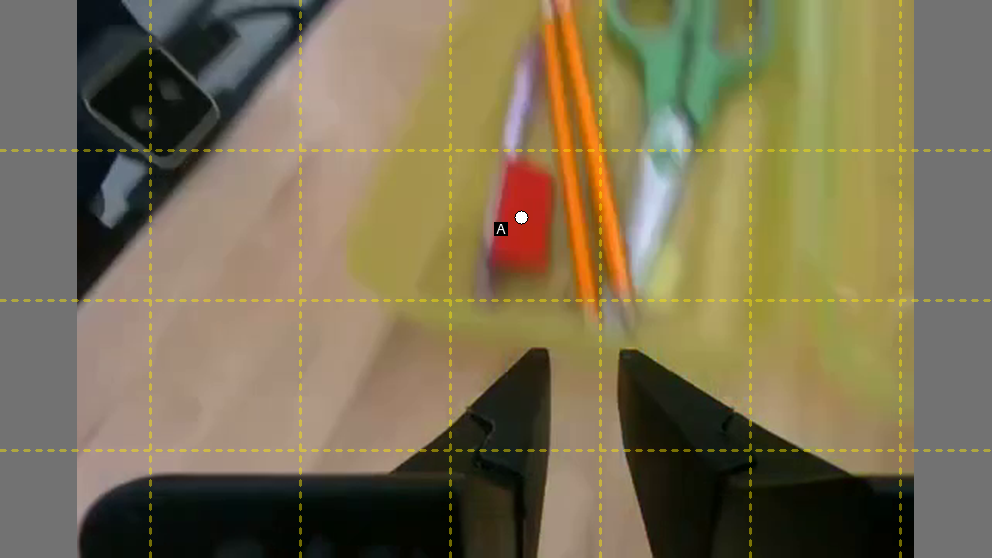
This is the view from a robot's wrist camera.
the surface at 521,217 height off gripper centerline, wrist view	Up: 1.2 centimeters
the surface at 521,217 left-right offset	Left: 1.9 centimeters
